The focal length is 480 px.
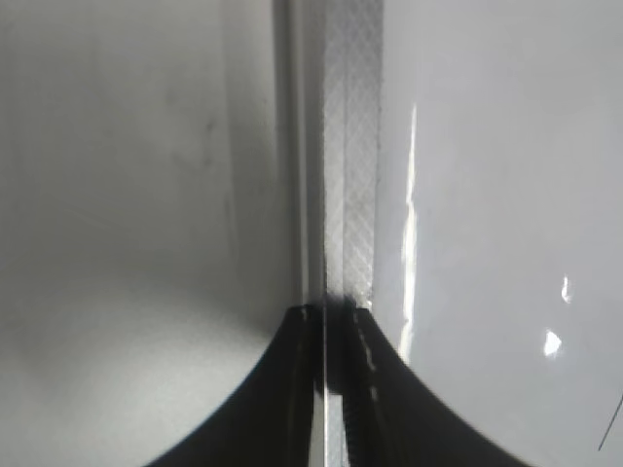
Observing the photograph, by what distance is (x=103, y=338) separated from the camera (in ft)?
0.362

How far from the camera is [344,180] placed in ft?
0.375

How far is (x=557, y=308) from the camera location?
166 millimetres

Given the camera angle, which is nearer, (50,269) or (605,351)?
(50,269)

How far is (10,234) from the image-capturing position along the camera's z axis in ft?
0.318

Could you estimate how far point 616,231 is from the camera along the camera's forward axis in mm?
165

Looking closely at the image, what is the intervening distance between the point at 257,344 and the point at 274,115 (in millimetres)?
59

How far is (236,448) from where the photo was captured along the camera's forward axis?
0.215 feet

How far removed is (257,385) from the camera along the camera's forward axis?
0.275 ft

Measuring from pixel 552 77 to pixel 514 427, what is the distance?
12.4 cm

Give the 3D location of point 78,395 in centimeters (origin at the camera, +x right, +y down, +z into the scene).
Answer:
(-5.4, 4.1, 11.2)

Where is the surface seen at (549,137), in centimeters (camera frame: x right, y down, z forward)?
(7.0, -2.3, 14.2)

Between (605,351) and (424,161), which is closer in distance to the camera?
(424,161)

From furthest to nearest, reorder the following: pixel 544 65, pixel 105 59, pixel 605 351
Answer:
pixel 605 351 → pixel 544 65 → pixel 105 59

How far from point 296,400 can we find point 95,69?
7.3cm

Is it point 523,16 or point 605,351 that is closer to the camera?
point 523,16

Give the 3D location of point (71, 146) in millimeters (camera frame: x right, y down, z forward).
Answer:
(-48, -14, 97)

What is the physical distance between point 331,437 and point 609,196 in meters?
0.117

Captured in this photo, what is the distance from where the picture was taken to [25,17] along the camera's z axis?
8.7cm

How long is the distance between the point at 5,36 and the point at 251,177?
0.176 ft

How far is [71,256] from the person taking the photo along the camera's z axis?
0.103 m

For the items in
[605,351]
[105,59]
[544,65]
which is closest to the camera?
[105,59]
